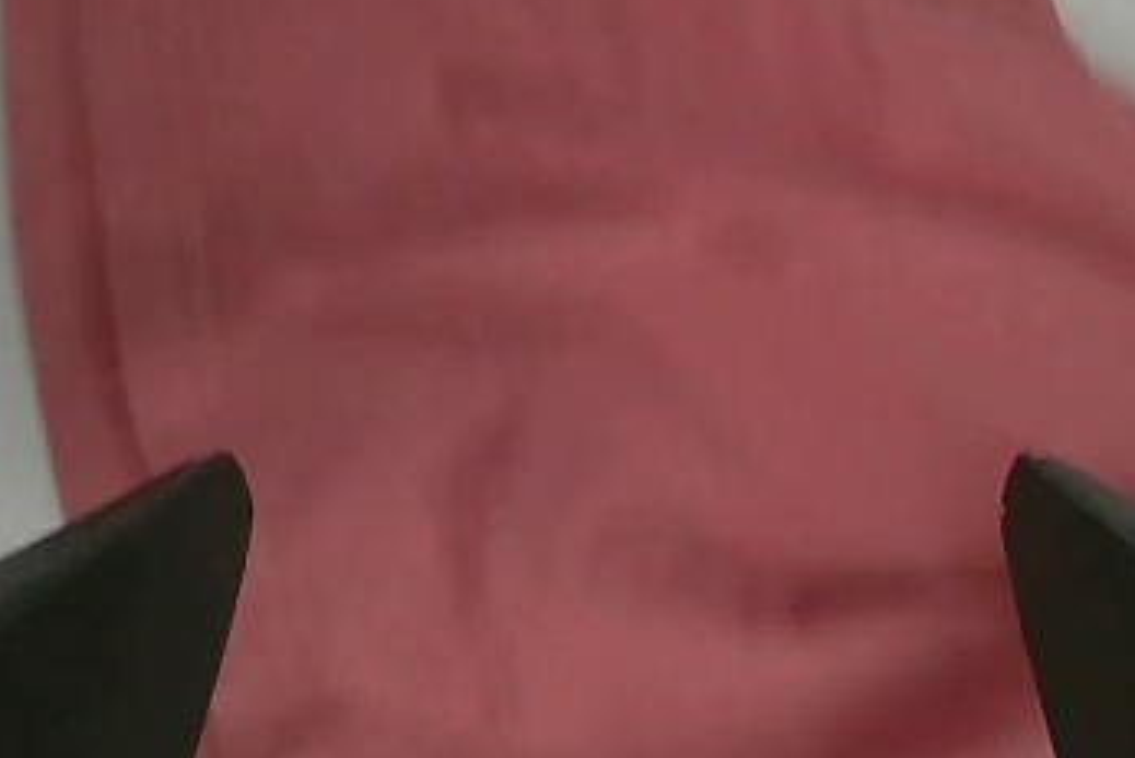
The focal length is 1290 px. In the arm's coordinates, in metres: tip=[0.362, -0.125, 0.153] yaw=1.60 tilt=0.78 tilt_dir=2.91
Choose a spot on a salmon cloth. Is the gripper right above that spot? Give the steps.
Salmon cloth: pixel (621, 201)
Going straight down, the gripper lands at: (461, 329)
Gap right in the image: about 0.036 m
Gap up in the image: about 0.028 m
Image right, in the arm's axes = (cos(yaw), sin(yaw)) = (cos(1.60), sin(1.60)) = (-0.029, 1.000)
Image up, in the arm's axes = (-sin(yaw), cos(yaw)) = (-1.000, -0.029)
Move = gap right * image right + gap up * image up = 0.036 * (-0.029, 1.000) + 0.028 * (-1.000, -0.029) = (-0.029, 0.035) m
Target = tip + move = (0.362, -0.125) + (-0.029, 0.035) = (0.333, -0.090) m
Length of the move = sqrt((-0.029)^2 + 0.035^2) = 0.045 m
Lined up (within 0.02 m)? 0.045 >= 0.02, so no
